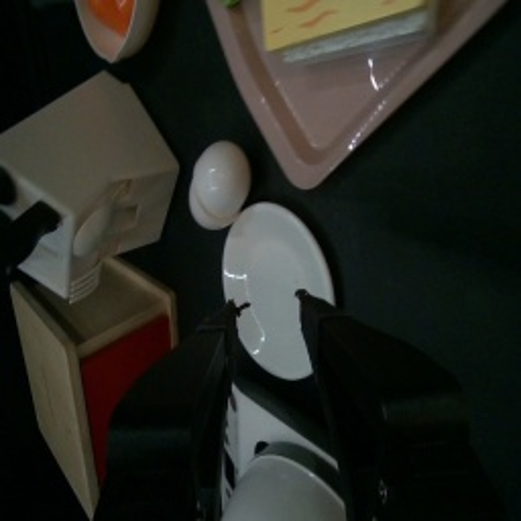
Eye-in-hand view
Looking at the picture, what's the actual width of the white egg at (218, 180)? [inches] 1.6 inches
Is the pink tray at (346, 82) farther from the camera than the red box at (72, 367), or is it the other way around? the red box
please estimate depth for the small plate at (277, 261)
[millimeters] 226 millimeters
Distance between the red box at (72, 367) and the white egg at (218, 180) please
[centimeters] 17.6 centimeters
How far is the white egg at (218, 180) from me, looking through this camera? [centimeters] 20.8 centimeters
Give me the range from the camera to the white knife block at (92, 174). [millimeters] 230 millimeters
